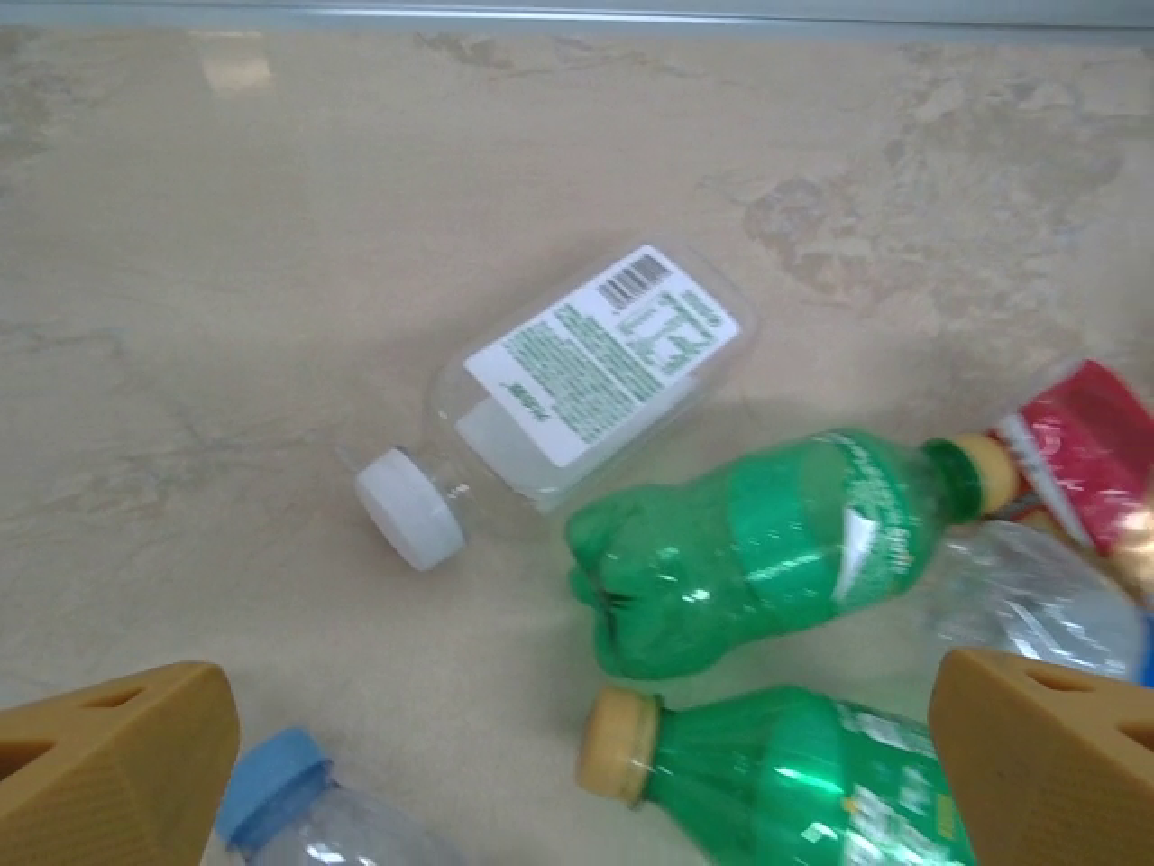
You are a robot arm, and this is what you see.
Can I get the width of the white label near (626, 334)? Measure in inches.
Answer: My estimate is 2.0 in.
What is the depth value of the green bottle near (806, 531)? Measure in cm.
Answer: Somewhere near 21.2 cm.
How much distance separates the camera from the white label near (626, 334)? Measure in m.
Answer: Its depth is about 0.259 m.
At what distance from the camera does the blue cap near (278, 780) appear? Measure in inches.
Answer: 7.2 in from the camera.
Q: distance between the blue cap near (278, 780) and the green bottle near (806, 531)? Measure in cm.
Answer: It's about 16.3 cm.
